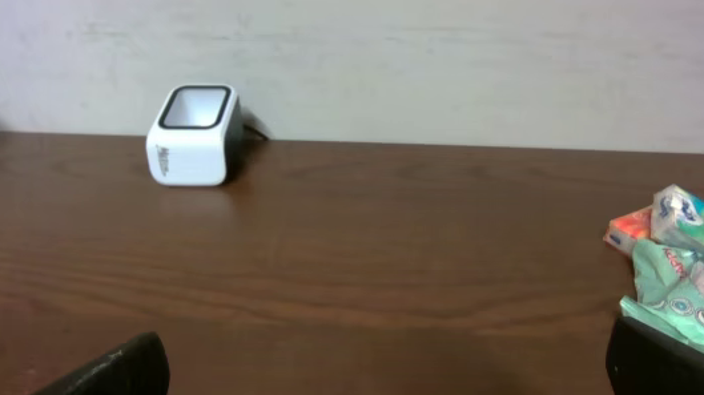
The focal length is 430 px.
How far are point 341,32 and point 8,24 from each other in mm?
438

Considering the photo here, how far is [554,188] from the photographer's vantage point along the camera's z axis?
0.483 metres

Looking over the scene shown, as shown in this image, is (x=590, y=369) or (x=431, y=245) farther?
(x=431, y=245)

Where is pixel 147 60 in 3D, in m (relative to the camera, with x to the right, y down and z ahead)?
(-0.271, -0.182, 0.593)

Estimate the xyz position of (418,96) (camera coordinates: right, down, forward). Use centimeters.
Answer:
(8.8, -13.3, 56.8)

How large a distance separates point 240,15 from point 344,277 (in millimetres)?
373

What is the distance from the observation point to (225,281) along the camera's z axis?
362 millimetres

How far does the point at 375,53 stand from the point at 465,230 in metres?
0.265

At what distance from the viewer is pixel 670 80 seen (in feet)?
1.694

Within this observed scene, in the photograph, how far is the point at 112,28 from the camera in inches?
22.77

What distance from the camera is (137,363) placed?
8.4 cm

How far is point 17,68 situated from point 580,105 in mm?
763

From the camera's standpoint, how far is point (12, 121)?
666 mm

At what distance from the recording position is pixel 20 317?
0.335m

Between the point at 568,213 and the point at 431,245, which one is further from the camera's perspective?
the point at 568,213

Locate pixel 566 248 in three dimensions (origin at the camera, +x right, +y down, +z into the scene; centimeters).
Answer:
(19.8, 4.7, 38.5)

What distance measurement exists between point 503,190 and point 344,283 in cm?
23.1

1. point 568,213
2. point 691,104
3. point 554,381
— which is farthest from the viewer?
point 691,104

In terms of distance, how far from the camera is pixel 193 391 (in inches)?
10.74

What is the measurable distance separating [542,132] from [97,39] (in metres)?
0.601

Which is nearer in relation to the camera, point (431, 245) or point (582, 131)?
point (431, 245)

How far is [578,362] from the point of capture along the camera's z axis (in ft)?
0.908

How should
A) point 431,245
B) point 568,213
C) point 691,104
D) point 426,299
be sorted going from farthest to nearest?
point 691,104
point 568,213
point 431,245
point 426,299
